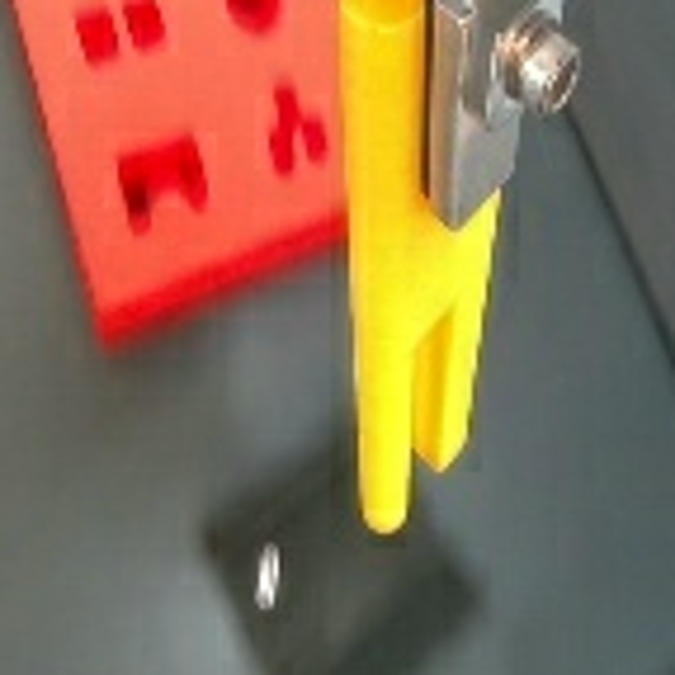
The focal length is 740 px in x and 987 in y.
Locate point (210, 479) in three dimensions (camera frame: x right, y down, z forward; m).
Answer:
(-0.069, 0.058, 0.415)

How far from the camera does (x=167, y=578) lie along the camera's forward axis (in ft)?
1.317

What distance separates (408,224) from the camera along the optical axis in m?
0.150

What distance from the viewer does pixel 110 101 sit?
1.251 feet

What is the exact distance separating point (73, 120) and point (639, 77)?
14.29 inches

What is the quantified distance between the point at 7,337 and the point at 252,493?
0.143 m

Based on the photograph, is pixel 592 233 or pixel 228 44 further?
pixel 592 233

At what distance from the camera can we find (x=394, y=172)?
13.9cm

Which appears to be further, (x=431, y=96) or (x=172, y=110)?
(x=172, y=110)

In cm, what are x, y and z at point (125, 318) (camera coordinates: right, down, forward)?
(-10.7, -0.8, 38.3)

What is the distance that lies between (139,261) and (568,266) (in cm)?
28.9

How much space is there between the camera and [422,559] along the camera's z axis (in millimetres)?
433

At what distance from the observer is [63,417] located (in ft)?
1.313

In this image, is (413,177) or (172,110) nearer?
(413,177)

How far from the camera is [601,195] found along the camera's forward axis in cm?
51.7

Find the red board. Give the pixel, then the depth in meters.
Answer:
(153, 11), 0.398 meters

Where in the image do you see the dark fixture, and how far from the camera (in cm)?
(337,634), 41.4 cm

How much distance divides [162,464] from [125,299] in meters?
0.078

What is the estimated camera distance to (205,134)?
0.392 metres
